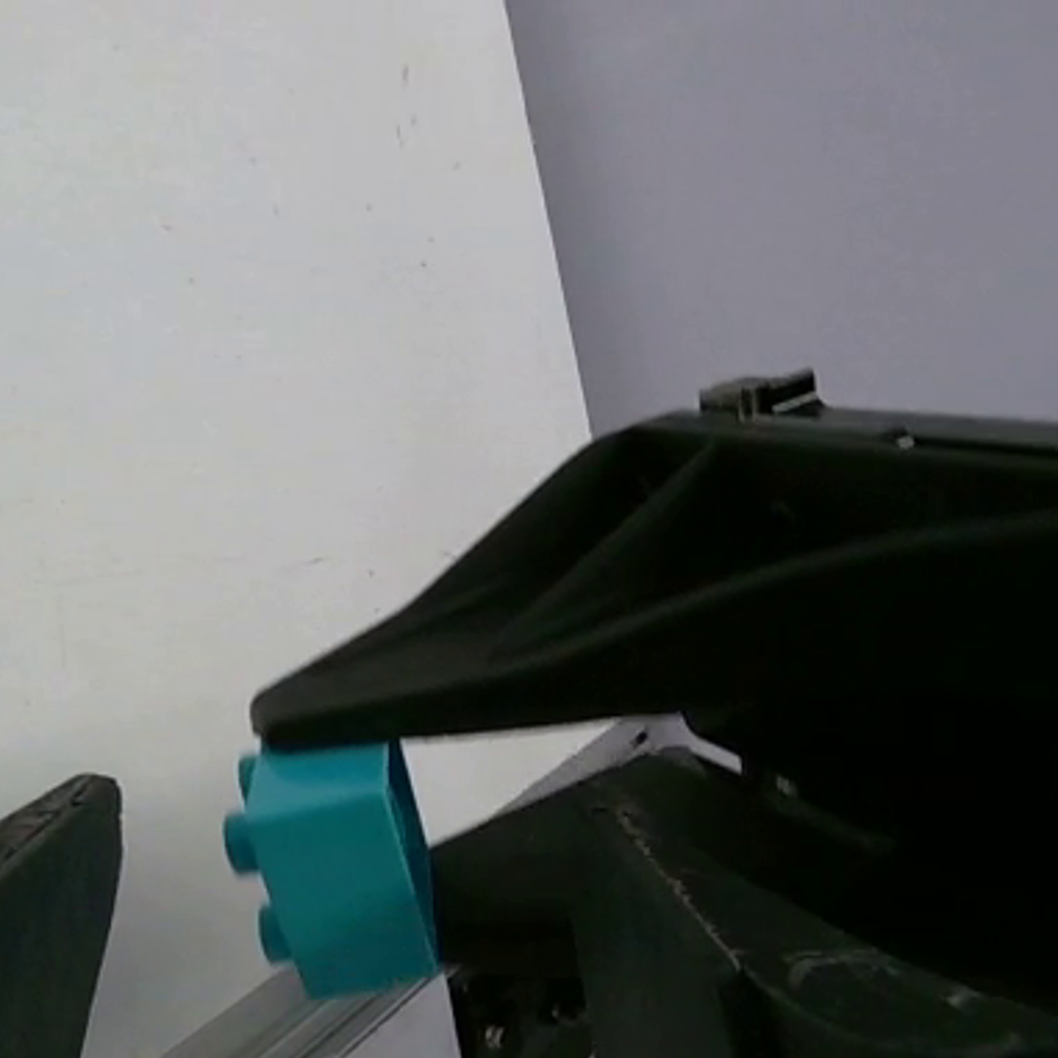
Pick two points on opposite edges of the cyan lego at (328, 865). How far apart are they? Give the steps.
Physical span ≈ 3.3 cm
Endpoints: (317, 750), (342, 996)
Span in pixels = √((342 - 317)² + (996 - 750)²) = 247 px
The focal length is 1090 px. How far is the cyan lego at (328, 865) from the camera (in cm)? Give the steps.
Depth = focal length · physical span / span in pixels = 1090 · 3.3 / 247 = 14.6 cm
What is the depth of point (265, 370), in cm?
47.2
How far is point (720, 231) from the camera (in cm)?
74.6
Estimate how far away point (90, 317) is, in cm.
39.1
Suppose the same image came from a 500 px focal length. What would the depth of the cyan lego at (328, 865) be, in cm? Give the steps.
Depth = focal length · physical span / span in pixels = 500 · 3.3 / 247 = 6.7 cm
